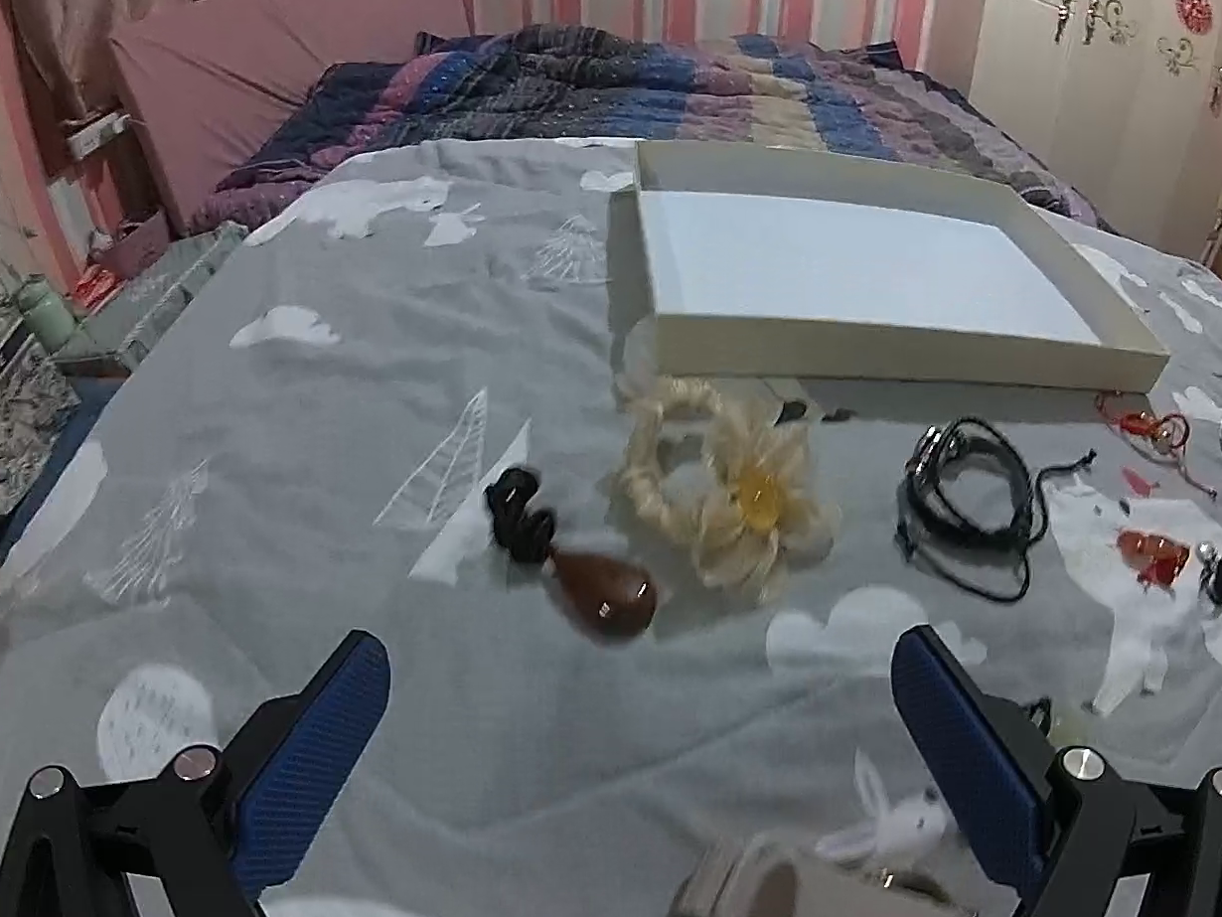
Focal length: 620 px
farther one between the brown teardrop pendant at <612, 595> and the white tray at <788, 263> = white tray
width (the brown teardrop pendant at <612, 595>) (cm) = 2.4
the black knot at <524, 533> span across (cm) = 2.1
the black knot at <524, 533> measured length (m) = 0.033
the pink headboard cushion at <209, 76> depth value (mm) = 1021
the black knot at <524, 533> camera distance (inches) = 8.0
